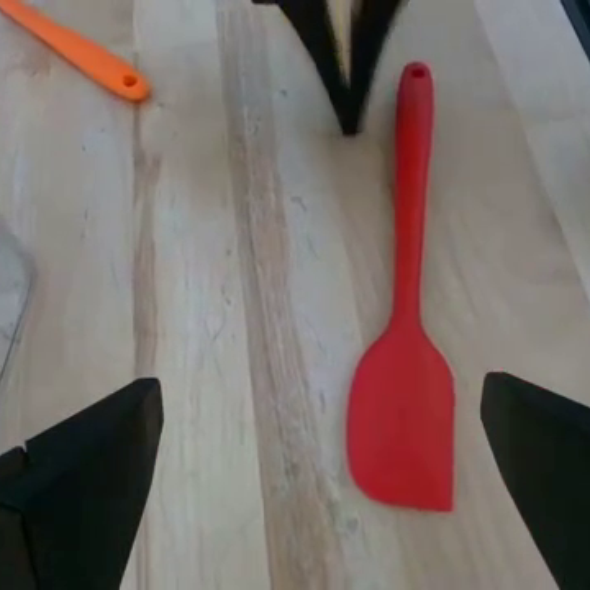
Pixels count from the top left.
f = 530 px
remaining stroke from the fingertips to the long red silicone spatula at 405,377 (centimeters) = 7.8
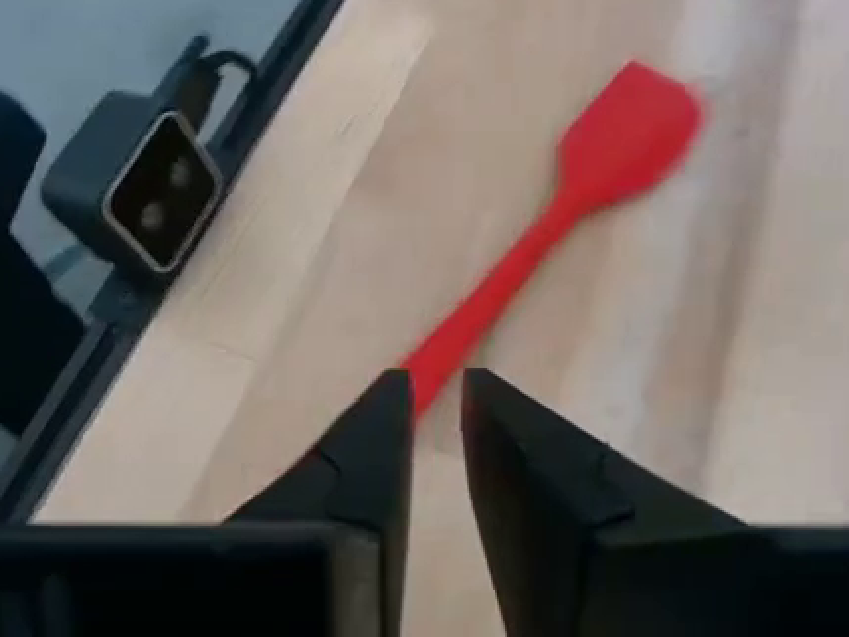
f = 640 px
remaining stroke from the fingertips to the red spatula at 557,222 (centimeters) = 12.4
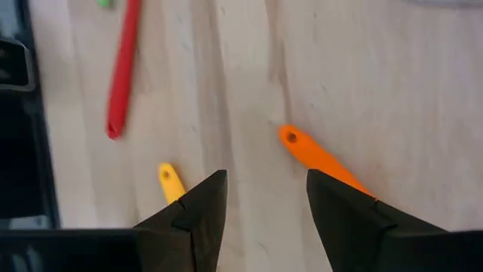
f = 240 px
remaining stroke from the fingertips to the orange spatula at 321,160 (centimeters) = 6.1
